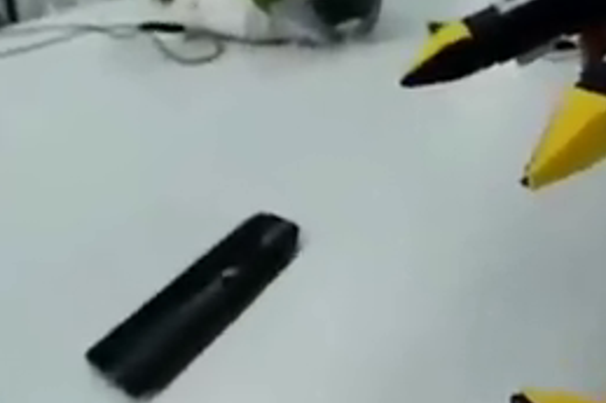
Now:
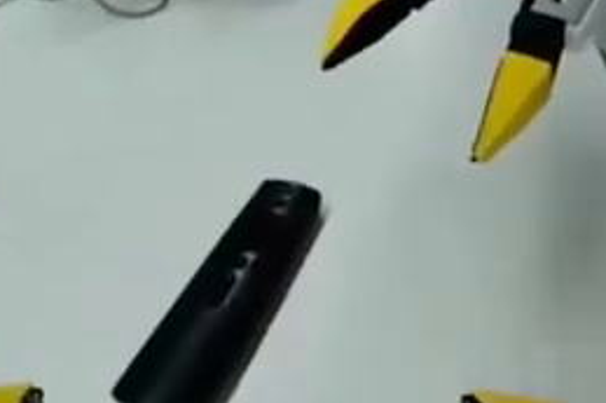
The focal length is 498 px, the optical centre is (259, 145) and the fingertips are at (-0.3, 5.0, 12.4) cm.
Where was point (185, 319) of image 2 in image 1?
[162, 309]
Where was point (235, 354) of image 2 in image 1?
[194, 343]
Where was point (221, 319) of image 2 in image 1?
[193, 314]
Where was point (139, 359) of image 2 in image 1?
[116, 332]
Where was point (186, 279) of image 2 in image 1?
[170, 280]
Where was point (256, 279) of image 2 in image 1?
[230, 288]
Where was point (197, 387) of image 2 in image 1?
[160, 362]
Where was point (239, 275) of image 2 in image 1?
[216, 283]
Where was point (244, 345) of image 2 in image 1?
[203, 337]
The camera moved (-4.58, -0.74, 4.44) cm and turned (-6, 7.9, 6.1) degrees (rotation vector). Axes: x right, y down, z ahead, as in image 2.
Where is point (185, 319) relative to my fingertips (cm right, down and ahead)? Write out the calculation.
Match in image 1: (162, 309)
Lens distortion: small
Corrected for the turn = (162, 309) rotated by (6, -7.9, -6.1) degrees = (108, 270)
Shift in x = 108 − 185 = -77 px
Pixels from centre = 108 − 259 = -151 px
Depth = (focal length × move right − pixels from centre × move ahead) / shift = (498 × (-4.58) − (-151) × 4.44) / (-77) = (-2280.84 − (-670.44)) / (-77) = -1610.4 / (-77) = 20.9 cm
Right of the camera ≈ -3.3 cm
Down from the camera ≈ 7.6 cm
From the fingertips = (right, down, depth) − fingertips = (-3.3, 7.6, 20.9) − (-0.3, 5.0, 12.4) = (-3.0, 2.6, 8.5) cm
Is that point where the fingertips would close? no
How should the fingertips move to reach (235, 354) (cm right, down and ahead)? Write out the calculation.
Match in image 1: (194, 343)
Lens distortion: large, but it has little effect on this depth
Corrected for the turn = (194, 343) rotated by (6, -7.9, -6.1) degrees = (145, 298)
Shift in x = 145 − 235 = -90 px
Pixels from centre = 145 − 259 = -114 px
Depth = (focal length × move right − pixels from centre × move ahead) / shift = (498 × (-4.58) − (-114) × 4.44) / (-90) = (-2280.84 − (-506.16)) / (-90) = -1774.68 / (-90) = 19.7 cm
Right of the camera ≈ -1.0 cm
Down from the camera ≈ 8.8 cm
From the fingertips = (right, down, depth) − fingertips = (-1.0, 8.8, 19.7) − (-0.3, 5.0, 12.4) = (-0.7, 3.8, 7.3) cm
Is that point where the fingertips would close? no
